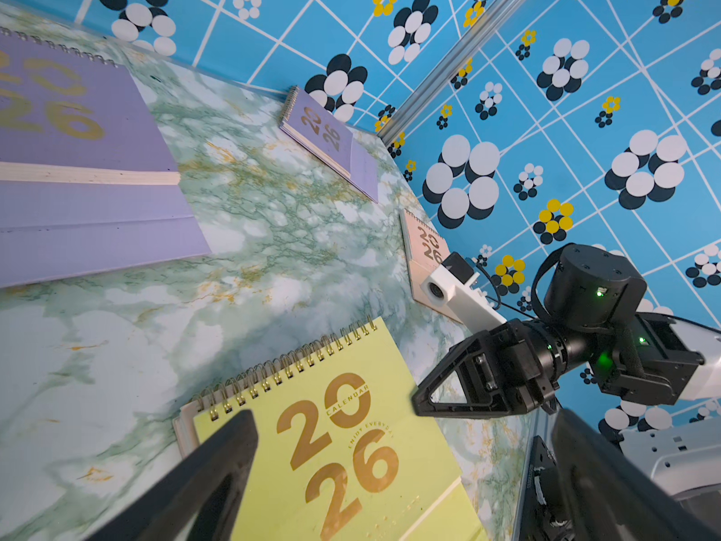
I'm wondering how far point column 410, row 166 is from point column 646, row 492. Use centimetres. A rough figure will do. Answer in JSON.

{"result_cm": 87}

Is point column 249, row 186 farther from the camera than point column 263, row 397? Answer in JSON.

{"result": true}

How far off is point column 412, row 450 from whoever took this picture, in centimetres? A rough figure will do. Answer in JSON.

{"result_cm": 24}

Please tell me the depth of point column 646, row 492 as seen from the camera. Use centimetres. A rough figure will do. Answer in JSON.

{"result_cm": 6}

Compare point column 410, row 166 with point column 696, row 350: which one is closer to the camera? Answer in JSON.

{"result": "point column 696, row 350"}

